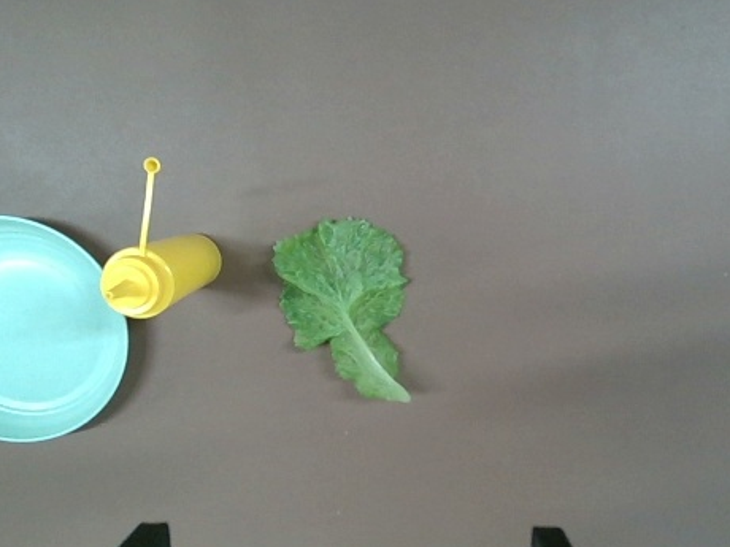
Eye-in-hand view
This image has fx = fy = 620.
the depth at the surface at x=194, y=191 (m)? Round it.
Seen from the camera, the surface at x=194, y=191 lies at a depth of 0.54 m.
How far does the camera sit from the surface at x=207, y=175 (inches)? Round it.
The depth of the surface at x=207, y=175 is 21 in.
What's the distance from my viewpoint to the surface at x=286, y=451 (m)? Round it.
The surface at x=286, y=451 has a depth from the camera of 0.57 m.
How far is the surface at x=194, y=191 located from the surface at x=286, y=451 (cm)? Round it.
The distance from the surface at x=194, y=191 to the surface at x=286, y=451 is 25 cm.
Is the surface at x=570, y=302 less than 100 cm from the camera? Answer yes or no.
Yes
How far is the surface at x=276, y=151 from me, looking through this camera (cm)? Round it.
Looking through the camera, the surface at x=276, y=151 is about 54 cm away.
